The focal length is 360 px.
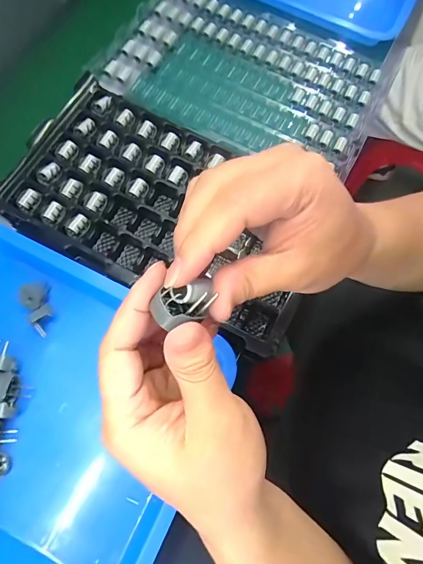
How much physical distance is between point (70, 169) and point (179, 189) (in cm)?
12.9

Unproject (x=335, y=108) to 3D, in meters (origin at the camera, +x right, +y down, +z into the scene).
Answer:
(0.166, -0.234, 0.465)

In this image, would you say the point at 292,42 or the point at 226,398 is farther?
the point at 292,42

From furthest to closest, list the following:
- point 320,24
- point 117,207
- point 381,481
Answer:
point 320,24
point 117,207
point 381,481

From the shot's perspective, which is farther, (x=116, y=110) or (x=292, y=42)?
(x=292, y=42)

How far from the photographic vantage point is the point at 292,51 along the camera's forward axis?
0.487 meters

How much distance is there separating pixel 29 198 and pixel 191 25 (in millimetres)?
337

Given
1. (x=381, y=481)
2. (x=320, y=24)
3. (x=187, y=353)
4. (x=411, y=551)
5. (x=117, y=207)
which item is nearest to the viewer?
(x=187, y=353)

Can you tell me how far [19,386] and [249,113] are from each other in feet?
1.377

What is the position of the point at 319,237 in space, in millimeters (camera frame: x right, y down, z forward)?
(56, -23, 186)

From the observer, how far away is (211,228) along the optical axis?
16.3cm

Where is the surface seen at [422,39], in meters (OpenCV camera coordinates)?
(0.487, -0.562, 0.789)

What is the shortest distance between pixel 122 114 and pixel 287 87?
22.6 centimetres

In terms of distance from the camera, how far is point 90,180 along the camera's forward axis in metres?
0.419

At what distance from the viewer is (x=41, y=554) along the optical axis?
340 mm

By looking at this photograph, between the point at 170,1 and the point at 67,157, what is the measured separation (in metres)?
0.294

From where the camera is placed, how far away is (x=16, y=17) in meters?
1.588

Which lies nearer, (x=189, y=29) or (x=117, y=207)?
(x=117, y=207)

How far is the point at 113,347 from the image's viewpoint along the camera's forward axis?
17.9 cm

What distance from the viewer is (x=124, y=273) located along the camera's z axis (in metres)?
0.385

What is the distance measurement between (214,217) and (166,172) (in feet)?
0.965

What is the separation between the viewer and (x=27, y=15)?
156.1 cm

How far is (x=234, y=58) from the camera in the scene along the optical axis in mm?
486
